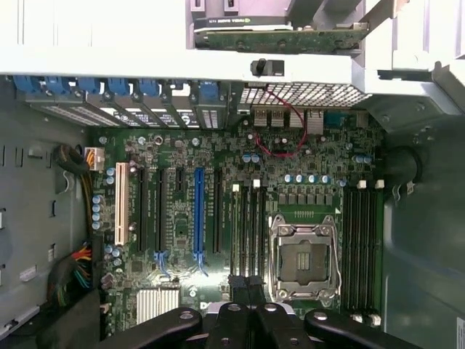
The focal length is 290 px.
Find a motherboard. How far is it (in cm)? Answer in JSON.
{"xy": [196, 209], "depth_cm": 30.9}
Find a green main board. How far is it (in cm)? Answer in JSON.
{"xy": [325, 154], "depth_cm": 32.2}
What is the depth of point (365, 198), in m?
0.321
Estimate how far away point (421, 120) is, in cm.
22.4
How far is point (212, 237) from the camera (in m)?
0.317
